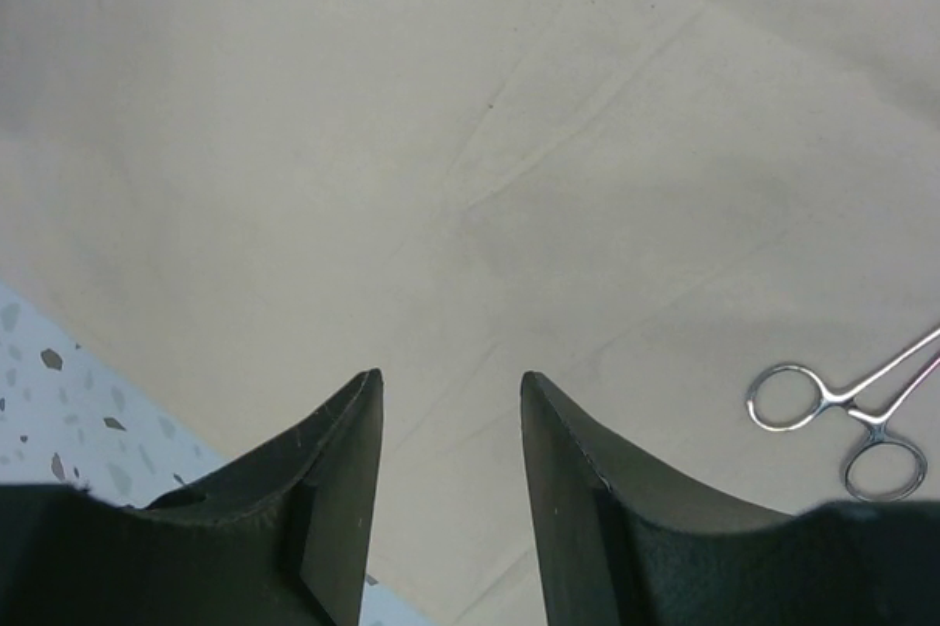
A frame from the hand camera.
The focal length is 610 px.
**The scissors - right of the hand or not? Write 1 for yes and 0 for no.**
1

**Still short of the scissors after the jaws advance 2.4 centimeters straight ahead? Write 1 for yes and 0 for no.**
1

